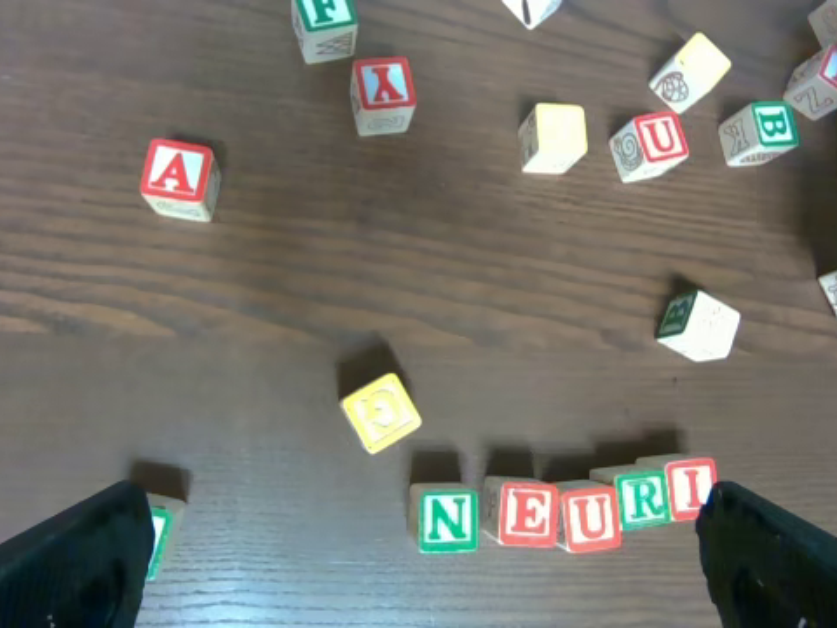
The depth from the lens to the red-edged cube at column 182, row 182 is 10.9in.
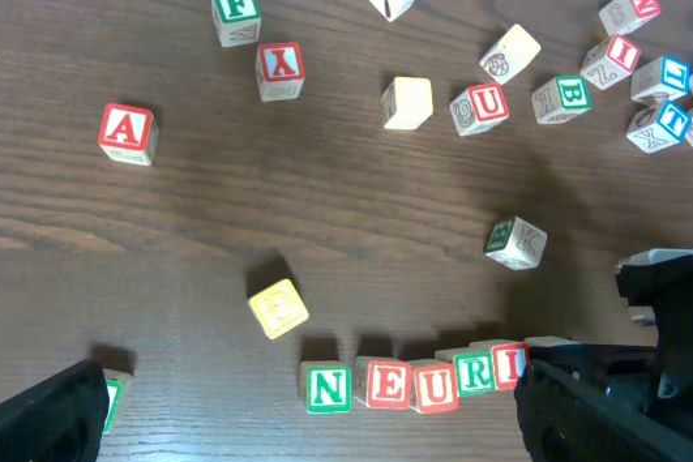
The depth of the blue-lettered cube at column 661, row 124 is 14.4in.
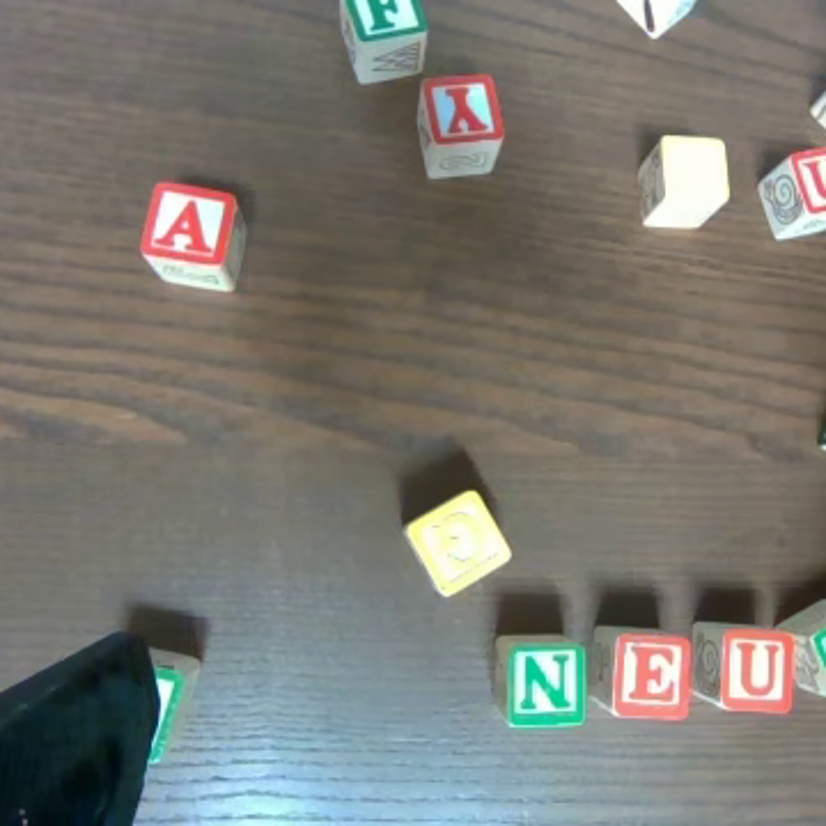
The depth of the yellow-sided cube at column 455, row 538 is 11.0in.
